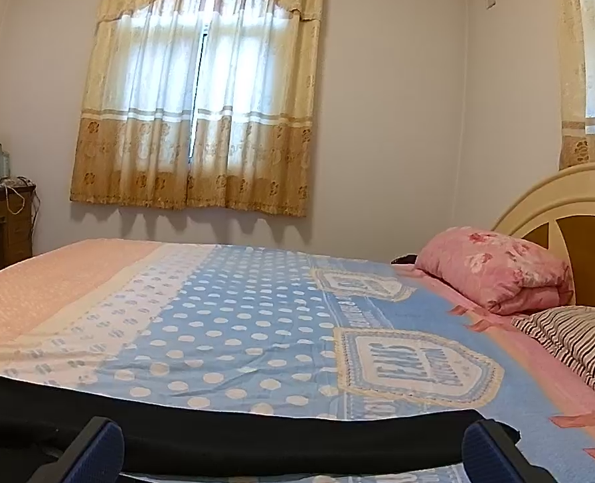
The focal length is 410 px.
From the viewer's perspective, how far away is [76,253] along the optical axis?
132.8cm

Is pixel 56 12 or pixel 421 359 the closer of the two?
pixel 421 359

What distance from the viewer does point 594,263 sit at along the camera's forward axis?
1.113 metres

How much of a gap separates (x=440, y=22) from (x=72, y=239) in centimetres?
286.1

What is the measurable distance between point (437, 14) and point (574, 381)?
8.245ft

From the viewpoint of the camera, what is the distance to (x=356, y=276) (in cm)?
140.0

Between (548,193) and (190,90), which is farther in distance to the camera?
(190,90)

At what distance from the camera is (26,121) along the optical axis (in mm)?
2332

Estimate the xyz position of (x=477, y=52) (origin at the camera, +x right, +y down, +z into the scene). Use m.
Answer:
(1.125, -1.242, 2.229)

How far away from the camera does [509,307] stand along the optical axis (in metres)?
1.118

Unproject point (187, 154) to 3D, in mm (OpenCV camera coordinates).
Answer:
(-661, -545, 2394)

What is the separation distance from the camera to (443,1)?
2335 millimetres

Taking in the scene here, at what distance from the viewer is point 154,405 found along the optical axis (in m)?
0.488

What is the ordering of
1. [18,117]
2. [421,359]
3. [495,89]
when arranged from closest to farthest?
[421,359] < [495,89] < [18,117]

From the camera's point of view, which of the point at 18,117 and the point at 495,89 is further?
the point at 18,117

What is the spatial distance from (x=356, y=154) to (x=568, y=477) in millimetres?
2273

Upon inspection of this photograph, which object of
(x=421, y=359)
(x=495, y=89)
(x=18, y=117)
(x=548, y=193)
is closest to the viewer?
(x=421, y=359)

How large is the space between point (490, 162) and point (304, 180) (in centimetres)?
108.6

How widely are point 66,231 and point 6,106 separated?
1101 millimetres

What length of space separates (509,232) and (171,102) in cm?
202.3

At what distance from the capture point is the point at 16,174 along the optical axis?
2.374 metres

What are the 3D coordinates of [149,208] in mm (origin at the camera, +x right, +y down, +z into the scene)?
(-932, -228, 2478)

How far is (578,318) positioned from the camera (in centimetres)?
83.7
